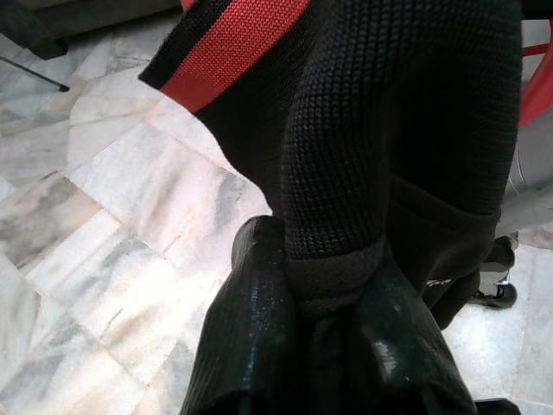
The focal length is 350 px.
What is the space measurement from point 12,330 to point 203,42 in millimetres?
1255

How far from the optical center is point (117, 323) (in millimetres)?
939

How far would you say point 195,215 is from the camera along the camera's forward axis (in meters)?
1.025

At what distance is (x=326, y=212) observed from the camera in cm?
5.9

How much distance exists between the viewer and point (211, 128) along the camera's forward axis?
0.352 ft

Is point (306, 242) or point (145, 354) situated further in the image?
point (145, 354)

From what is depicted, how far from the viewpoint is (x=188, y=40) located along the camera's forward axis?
0.087m

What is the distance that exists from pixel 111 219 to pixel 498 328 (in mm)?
1075

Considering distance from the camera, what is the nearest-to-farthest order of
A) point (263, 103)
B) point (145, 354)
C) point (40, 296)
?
point (263, 103)
point (145, 354)
point (40, 296)

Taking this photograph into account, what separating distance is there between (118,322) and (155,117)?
700 millimetres

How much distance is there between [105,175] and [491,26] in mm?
1279

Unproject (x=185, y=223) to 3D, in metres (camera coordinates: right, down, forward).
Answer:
(-0.277, 0.049, 1.023)

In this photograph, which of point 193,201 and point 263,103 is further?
point 193,201

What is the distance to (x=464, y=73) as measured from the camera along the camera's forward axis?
62mm

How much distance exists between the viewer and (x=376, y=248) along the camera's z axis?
0.063 metres

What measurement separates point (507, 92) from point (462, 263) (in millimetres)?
58

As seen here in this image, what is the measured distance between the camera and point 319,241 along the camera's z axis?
0.198 feet

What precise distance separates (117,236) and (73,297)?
0.687 feet

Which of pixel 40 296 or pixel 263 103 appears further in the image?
pixel 40 296

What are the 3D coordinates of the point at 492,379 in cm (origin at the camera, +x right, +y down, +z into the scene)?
(42.5, 34.7, 69.4)

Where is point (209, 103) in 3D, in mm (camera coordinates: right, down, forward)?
(-20, -29, 97)

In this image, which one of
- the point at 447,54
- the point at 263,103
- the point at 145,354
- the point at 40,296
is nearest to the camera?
the point at 447,54

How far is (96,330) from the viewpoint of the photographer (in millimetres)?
945
